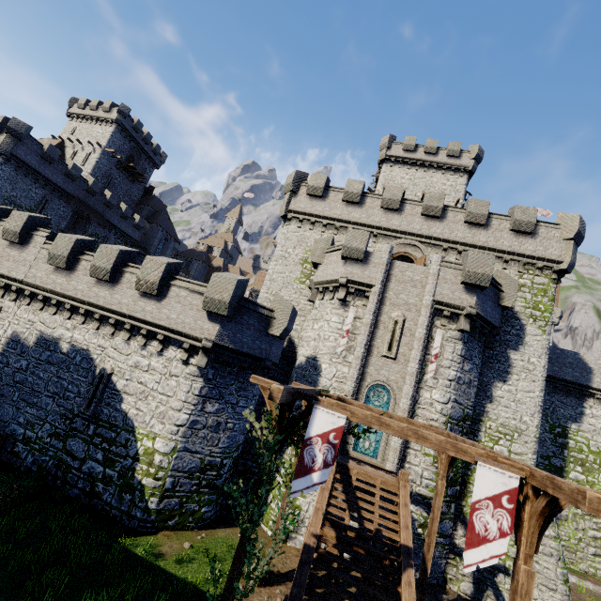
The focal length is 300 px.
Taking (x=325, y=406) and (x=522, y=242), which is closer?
(x=325, y=406)

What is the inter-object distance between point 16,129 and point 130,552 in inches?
1574

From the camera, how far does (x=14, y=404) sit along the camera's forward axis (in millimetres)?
15438

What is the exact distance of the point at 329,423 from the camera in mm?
7188

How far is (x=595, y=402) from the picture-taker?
24.4 meters

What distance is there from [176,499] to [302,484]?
10.0 meters

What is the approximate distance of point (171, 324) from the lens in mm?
14742

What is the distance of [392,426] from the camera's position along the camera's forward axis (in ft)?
23.9

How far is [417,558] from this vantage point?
14.3 meters

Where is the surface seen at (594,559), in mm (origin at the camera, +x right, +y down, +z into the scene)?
(20772, 18255, 21203)

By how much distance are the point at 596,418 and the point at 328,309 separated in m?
24.4

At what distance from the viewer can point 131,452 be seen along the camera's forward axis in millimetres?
13773

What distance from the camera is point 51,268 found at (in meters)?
17.0

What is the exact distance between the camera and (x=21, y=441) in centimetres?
1479

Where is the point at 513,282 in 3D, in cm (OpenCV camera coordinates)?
(1299, -112, 1836)

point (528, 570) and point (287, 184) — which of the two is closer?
point (528, 570)

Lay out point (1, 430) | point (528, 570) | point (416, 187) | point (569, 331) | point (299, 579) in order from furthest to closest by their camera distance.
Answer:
point (569, 331), point (416, 187), point (1, 430), point (299, 579), point (528, 570)

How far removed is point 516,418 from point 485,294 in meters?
7.82

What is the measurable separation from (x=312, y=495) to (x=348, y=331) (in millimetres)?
8868

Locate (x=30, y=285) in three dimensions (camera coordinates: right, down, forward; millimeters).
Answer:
(-15189, -819, 16906)

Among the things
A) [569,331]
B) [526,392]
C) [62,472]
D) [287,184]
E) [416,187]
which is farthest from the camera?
[569,331]

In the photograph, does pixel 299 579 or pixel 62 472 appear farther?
pixel 62 472

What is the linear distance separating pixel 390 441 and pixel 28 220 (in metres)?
24.1
